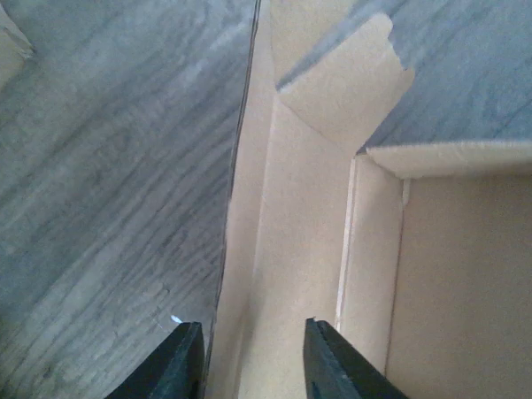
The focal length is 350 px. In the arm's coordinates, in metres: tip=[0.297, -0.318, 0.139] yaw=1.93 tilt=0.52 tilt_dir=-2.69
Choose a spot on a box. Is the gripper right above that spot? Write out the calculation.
Box: at (399, 245)
Spot straight below the gripper: (264, 284)
Error right in the image ~ 0.084 m
Error up in the image ~ 0.025 m
Image right, in the arm's axes = (cos(yaw), sin(yaw)) = (cos(1.93), sin(1.93)) = (-0.352, 0.936)
Image up, in the arm's axes = (-sin(yaw), cos(yaw)) = (-0.936, -0.352)
Move = error right * image right + error up * image up = 0.084 * (-0.352, 0.936) + 0.025 * (-0.936, -0.352) = (-0.053, 0.070) m
Goal = tip + move = (0.297, -0.318) + (-0.053, 0.070) = (0.244, -0.248) m
Distance to move = sqrt((-0.053)**2 + 0.070**2) = 0.088 m
Lined up (within 0.02 m)? 0.088 >= 0.02, so no
